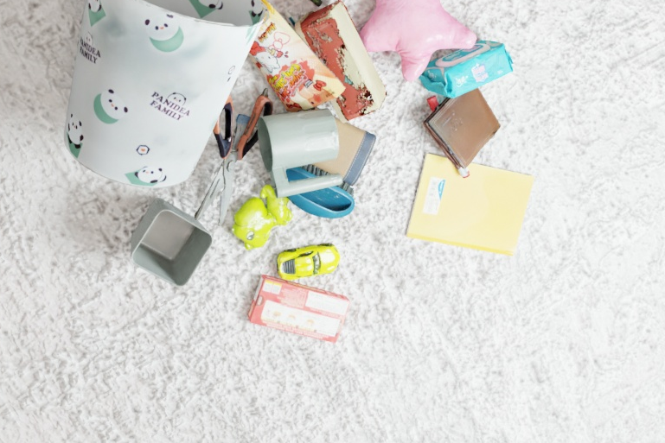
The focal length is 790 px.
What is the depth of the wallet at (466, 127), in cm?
127.5
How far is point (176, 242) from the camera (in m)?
1.10
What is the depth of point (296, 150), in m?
1.12
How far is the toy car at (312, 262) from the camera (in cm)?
125.7
